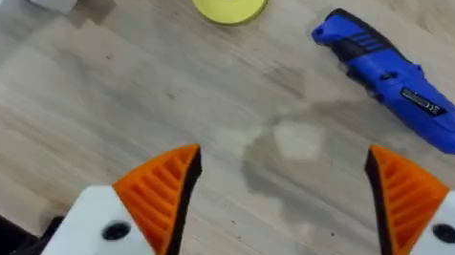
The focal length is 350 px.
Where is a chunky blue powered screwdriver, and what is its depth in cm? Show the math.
Location: (398, 84)
Opposite edges: (387, 107), (421, 67)
Size in the image = √((421 - 387)² + (107 - 67)²) = 52 px
Real size ≈ 5.3 cm
Distance = focal length · real size / size in the image = 350 · 5.3 / 52 = 35.7 cm
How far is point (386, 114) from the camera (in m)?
0.400
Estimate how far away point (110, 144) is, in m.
0.420
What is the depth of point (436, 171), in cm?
40.3
